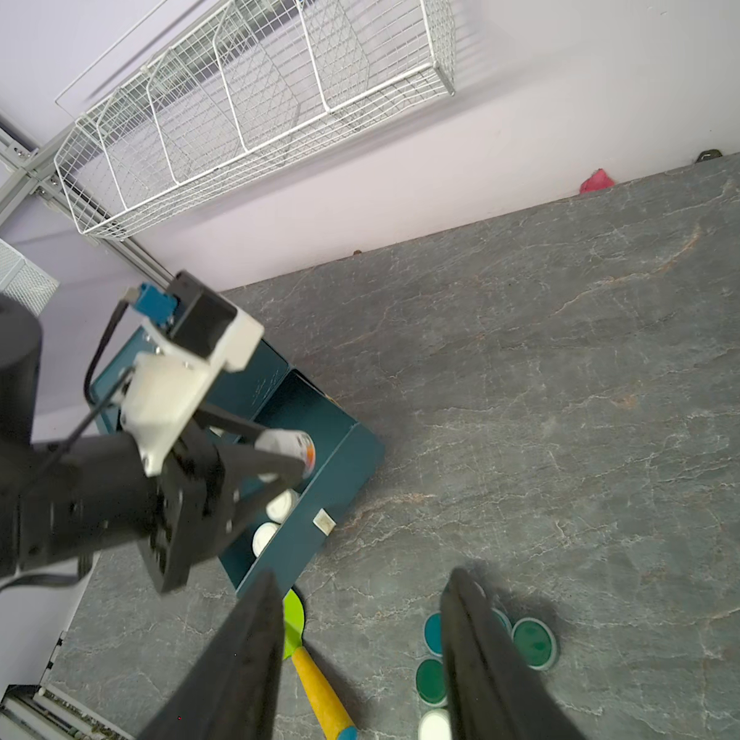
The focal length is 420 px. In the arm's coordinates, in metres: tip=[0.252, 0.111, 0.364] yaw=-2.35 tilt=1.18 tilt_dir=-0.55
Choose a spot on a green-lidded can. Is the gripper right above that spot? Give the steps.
Green-lidded can: pixel (533, 636)
Going straight down, the gripper lands at: (562, 675)
Gap right in the picture: about -0.013 m
Gap up in the picture: about 0.023 m
Picture right, in the arm's axes = (cos(yaw), sin(yaw)) = (cos(-2.35), sin(-2.35)) = (-0.703, -0.711)
Picture up, in the arm's axes = (-sin(yaw), cos(yaw)) = (0.711, -0.703)
Move = gap right * picture right + gap up * picture up = -0.013 * (-0.703, -0.711) + 0.023 * (0.711, -0.703) = (0.025, -0.007) m
Goal = tip + move = (0.252, 0.111) + (0.025, -0.007) = (0.277, 0.104) m
Distance to move = sqrt(0.025^2 + (-0.007)^2) = 0.026 m
Lined up (within 0.02 m)? 0.026 >= 0.02, so no
